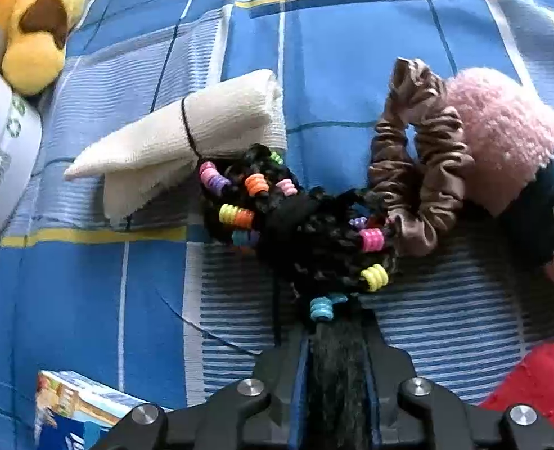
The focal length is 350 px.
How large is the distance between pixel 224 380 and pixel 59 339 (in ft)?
0.323

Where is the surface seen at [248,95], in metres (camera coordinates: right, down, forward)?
(-0.013, -0.052, 0.133)

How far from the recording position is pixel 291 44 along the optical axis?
0.177 metres

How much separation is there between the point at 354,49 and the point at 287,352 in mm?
155

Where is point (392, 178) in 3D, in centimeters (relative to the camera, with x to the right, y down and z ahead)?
(4.1, -1.7, 11.7)

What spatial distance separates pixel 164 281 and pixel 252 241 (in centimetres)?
5.4

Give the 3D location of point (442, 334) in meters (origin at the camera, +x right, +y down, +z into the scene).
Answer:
(0.060, 0.041, 0.113)

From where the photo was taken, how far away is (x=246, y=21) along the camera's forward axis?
19.2 centimetres

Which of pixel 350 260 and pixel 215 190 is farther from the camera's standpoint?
pixel 215 190

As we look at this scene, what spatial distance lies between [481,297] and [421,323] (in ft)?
0.086

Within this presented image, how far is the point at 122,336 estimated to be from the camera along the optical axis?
0.469ft

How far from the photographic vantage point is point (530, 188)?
91 mm

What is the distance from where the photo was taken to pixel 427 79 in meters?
0.102

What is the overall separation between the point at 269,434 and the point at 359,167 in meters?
0.112

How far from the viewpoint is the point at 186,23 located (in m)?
0.207

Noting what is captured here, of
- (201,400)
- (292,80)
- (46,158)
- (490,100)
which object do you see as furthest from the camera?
(46,158)

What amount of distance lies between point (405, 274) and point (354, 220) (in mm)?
38

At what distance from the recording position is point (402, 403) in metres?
0.069

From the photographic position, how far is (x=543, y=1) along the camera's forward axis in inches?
5.91

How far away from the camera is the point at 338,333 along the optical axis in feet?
0.328

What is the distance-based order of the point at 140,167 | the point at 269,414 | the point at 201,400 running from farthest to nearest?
1. the point at 140,167
2. the point at 201,400
3. the point at 269,414

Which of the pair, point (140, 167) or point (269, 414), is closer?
point (269, 414)

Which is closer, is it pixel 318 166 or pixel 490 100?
pixel 490 100
